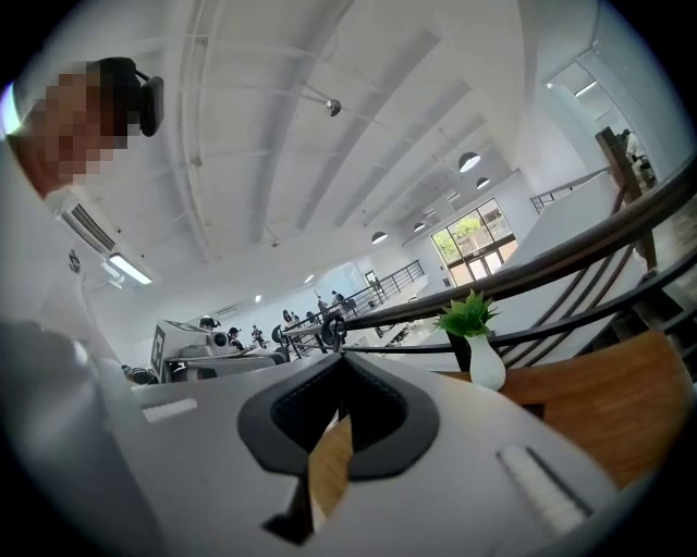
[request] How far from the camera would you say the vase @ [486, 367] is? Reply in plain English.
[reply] The camera is 1.1 ft from the vase @ [486, 367].
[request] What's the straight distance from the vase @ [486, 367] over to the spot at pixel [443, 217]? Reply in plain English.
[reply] Straight line: 21.9 ft.
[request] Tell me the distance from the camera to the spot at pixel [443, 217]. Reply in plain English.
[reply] Its depth is about 18.2 ft.
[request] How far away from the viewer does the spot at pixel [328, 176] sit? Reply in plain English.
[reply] Roughly 11.8 ft from the viewpoint.
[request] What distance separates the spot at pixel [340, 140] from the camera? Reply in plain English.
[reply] The spot at pixel [340, 140] sits about 9.2 ft away.
